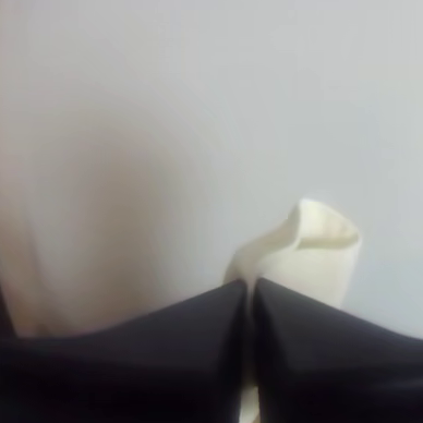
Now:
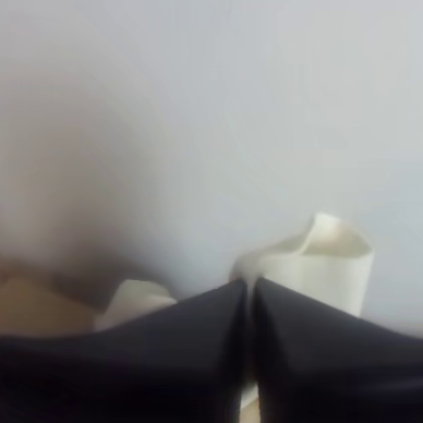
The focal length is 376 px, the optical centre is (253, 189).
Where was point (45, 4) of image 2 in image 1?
[162, 84]
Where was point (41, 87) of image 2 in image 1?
[140, 172]
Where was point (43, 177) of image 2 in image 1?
[118, 261]
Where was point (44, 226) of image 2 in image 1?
[105, 305]
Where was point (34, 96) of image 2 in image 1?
[128, 178]
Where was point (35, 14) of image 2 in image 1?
[147, 91]
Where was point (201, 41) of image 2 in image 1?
[350, 183]
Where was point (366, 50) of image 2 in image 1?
out of view
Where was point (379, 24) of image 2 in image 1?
out of view
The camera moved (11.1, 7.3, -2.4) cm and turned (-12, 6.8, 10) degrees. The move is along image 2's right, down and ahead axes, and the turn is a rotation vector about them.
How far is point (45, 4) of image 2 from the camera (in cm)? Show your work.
Same point in image 1: (162, 84)
Lens distortion: too large to triangulate
Estimated depth ~ 48.4 cm
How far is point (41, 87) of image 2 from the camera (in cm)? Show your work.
Same point in image 1: (140, 172)
Lens distortion: too large to triangulate
Estimated depth ~ 57.2 cm
